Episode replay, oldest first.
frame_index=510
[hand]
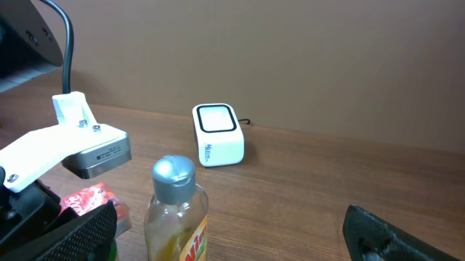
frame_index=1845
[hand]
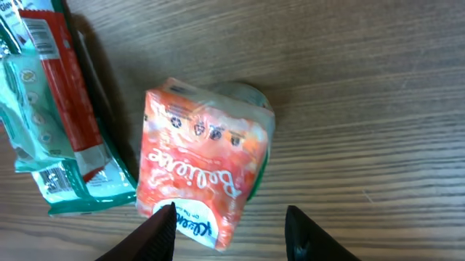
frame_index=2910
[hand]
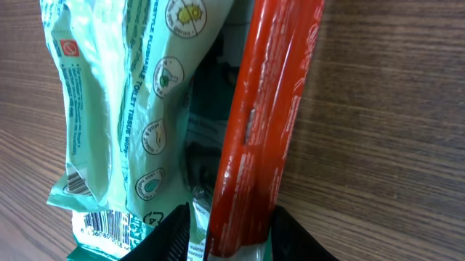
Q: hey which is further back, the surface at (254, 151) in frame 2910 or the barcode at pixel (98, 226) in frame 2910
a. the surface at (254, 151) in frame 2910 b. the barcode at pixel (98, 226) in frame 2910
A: b.
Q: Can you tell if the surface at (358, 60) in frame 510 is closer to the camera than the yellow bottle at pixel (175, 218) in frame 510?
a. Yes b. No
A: b.
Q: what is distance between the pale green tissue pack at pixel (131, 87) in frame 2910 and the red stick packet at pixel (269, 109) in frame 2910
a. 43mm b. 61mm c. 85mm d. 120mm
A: a.
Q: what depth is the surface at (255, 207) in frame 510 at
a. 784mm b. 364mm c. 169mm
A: b.
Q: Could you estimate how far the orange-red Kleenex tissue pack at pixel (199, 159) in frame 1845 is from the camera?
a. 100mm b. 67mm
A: a.
